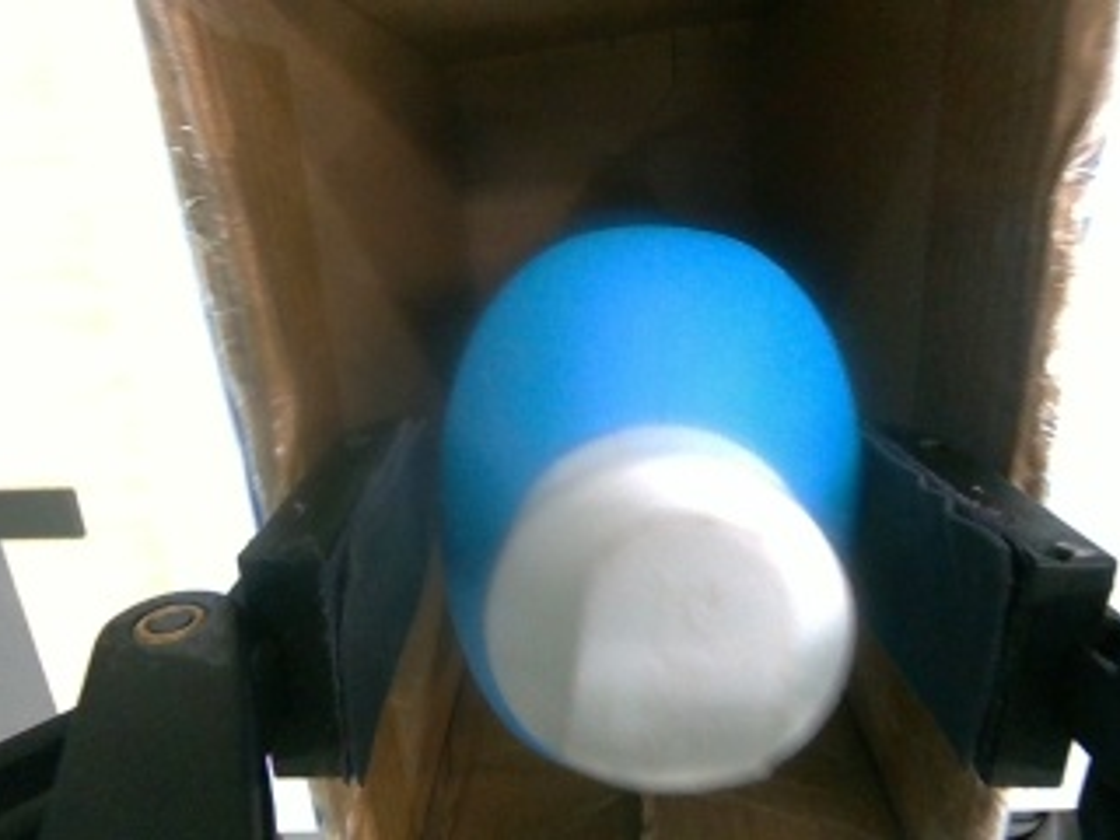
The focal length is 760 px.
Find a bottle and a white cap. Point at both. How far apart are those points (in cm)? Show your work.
Bottle: pixel (652, 432), depth ≈ 7.3 cm
White cap: pixel (673, 610), depth ≈ 6.7 cm
Difference in the image plane ≈ 1.6 cm
Depth difference = 7.3 - 6.7 = 0.6 cm
Distance = sqrt(difference in the image plane^2 + depth difference^2) = sqrt(1.6^2 + 0.6^2) = 1.7 cm
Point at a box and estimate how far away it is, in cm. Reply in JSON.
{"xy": [404, 131], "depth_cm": 16.7}
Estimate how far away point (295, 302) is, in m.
0.103
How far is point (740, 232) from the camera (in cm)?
23.9
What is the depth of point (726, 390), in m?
0.077
